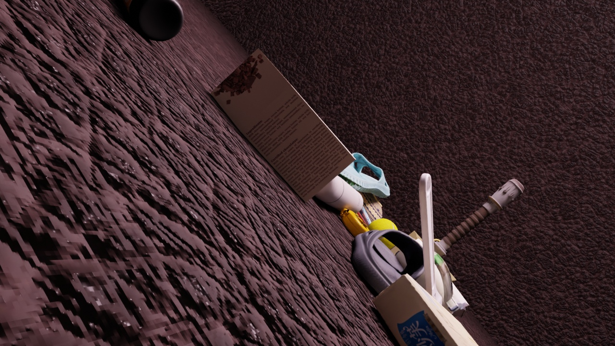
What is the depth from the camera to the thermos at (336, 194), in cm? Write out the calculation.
Edge pixels: (326, 185), (359, 211)
Actual span across the line of sight ~ 7.8 cm
Span in pixels = sqrt((359 - 326)**2 + (211 - 185)**2) = 42 px
Focal length ~ 440 px
Distance from the camera = focal length * actual span / span in pixels = 440 * 7.8 / 42 = 81.7 cm
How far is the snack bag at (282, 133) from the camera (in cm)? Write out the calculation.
Edge pixels: (233, 71), (330, 181)
Actual span across the line of sight ~ 21.4 cm
Span in pixels = sqrt((330 - 233)**2 + (181 - 71)**2) = 147 px
Distance from the camera = focal length * actual span / span in pixels = 440 * 21.4 / 147 = 64.1 cm
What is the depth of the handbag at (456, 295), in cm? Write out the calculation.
Edge pixels: (413, 238), (465, 308)
Actual span across the line of sight ~ 15.4 cm
Span in pixels = sqrt((465 - 413)**2 + (308 - 238)**2) = 87 px
Distance from the camera = focal length * actual span / span in pixels = 440 * 15.4 / 87 = 77.9 cm
